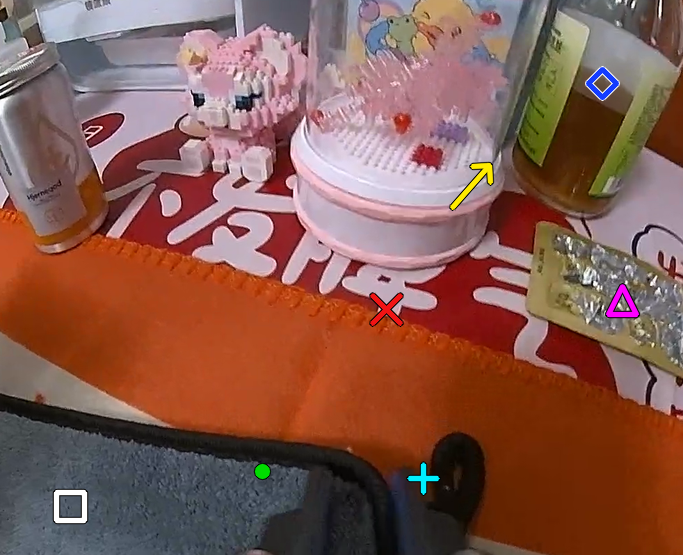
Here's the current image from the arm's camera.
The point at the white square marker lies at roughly 11.4 cm from the camera.
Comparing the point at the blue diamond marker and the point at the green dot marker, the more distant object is the point at the blue diamond marker.
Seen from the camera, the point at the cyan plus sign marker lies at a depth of 13.7 cm.
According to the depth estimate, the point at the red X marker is 18.6 cm from the camera.
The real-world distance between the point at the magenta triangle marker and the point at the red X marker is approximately 12.8 cm.
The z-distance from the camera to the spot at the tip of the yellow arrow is 18.7 cm.
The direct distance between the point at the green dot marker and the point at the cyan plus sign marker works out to 5.8 cm.
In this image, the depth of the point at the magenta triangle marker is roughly 19.0 cm.
